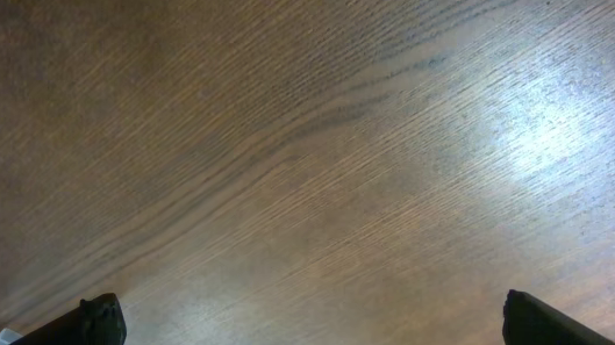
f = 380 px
Find the difference in distance from the camera, pixel (373, 315) versus pixel (150, 214).
1) 18.0 cm 2) 2.9 cm 3) 5.3 cm 4) 9.8 cm

3)

Guess how far pixel (181, 242) is from the lens.
1) 15.8 cm 2) 63.1 cm 3) 39.8 cm 4) 25.1 cm

4)

Is pixel (343, 217) nearer than 16 cm to the camera or not?
1) No 2) Yes

1)

Using depth, how far is pixel (343, 217) from pixel (181, 242)?
1) 19.8 cm 2) 10.9 cm 3) 6.0 cm

2)

Between pixel (249, 338) and pixel (12, 128), which is nearer the lens?
1) pixel (12, 128) 2) pixel (249, 338)

1)

Estimate depth: pixel (216, 1).
1) 9.9 cm 2) 18.3 cm

2)

